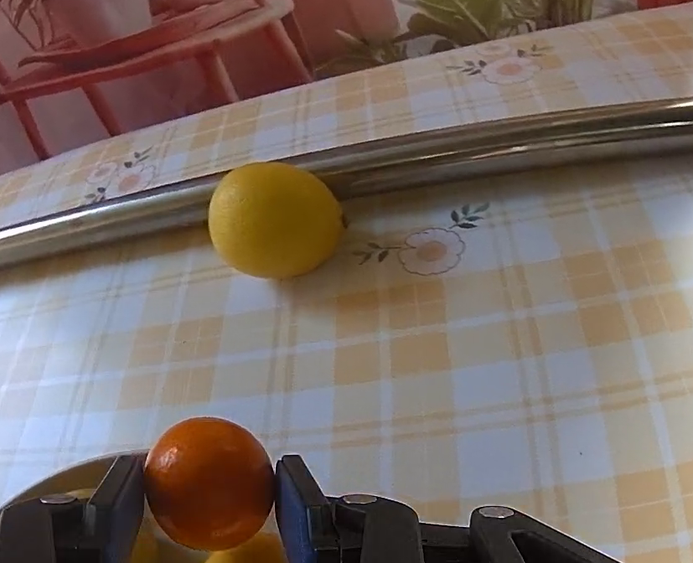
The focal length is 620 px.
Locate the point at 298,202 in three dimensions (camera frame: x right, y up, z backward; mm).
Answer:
(-20, 35, -274)

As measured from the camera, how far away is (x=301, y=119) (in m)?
0.40

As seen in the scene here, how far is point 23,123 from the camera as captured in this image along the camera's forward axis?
800mm

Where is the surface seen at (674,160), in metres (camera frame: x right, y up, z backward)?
(0.171, 0.063, -0.286)

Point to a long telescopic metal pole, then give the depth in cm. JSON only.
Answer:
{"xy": [490, 142], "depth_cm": 29.6}

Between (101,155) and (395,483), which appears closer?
(395,483)

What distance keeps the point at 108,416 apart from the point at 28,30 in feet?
2.08

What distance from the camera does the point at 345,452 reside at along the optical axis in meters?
0.23

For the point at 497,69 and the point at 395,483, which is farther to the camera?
the point at 497,69

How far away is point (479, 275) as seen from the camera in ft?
0.90

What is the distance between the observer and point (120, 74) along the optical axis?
2.417 feet

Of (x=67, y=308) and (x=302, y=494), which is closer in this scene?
(x=302, y=494)

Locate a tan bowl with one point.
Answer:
(50, 483)

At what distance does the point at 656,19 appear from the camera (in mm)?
386

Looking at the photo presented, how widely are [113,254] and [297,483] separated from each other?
278 millimetres

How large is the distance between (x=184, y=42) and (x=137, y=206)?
0.45 meters

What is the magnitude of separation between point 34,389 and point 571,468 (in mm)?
262

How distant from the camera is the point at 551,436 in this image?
216 millimetres

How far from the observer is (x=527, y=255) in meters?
0.28
